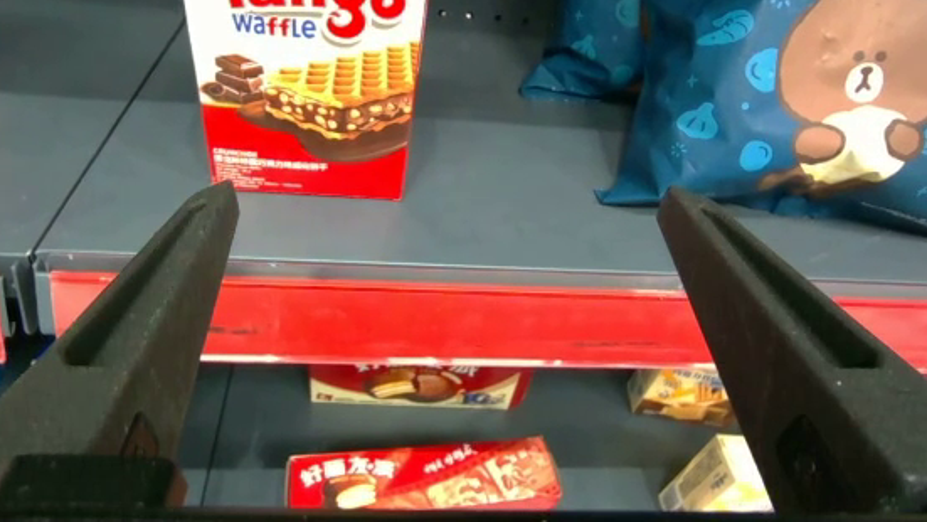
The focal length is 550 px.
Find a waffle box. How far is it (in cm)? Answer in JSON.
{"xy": [365, 384], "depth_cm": 68.5}
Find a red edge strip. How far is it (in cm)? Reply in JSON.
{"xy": [301, 320], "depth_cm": 27.4}
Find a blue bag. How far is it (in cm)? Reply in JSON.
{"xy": [794, 120], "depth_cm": 28.8}
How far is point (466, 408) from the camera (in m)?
0.713
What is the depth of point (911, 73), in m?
0.277
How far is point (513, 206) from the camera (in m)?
0.320
